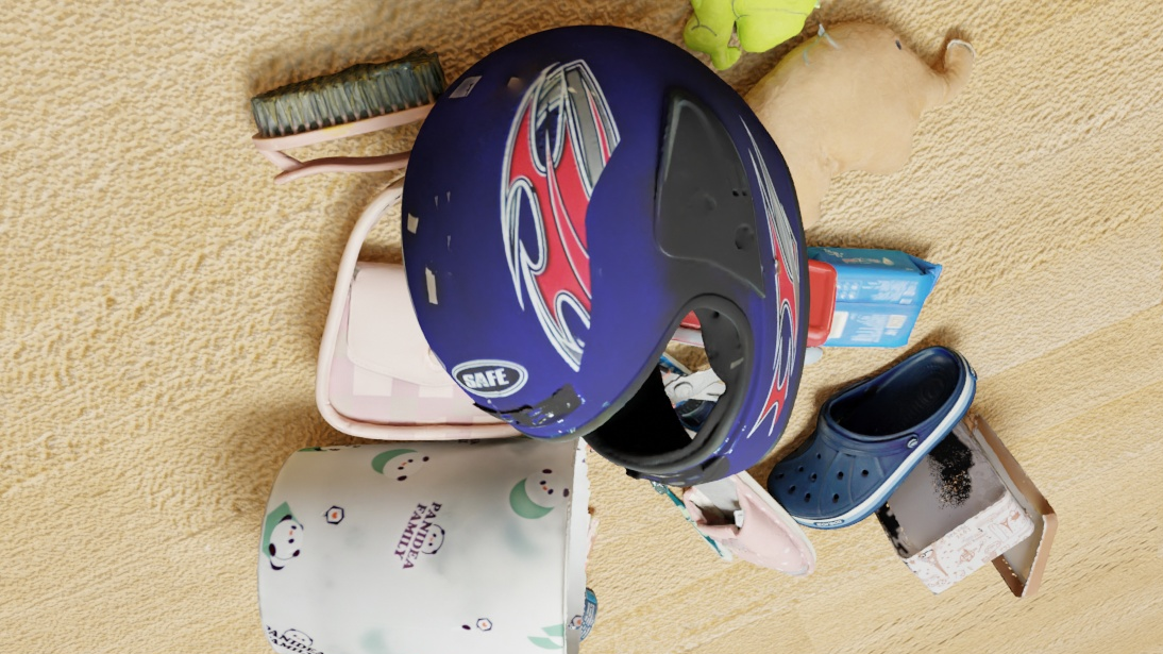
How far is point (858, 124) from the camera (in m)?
0.738
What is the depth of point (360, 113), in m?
0.662
